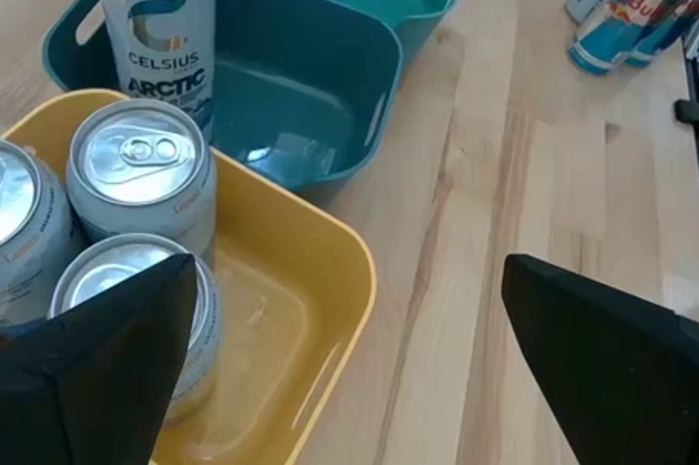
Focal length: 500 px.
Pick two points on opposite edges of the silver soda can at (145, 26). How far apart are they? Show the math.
Physical size ≈ 5.3 cm
Endpoints: (108, 26), (214, 26)
Size in the image = 214 - 108 = 106 px
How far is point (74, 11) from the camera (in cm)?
30.6
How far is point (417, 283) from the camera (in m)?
0.340
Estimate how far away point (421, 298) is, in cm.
33.5
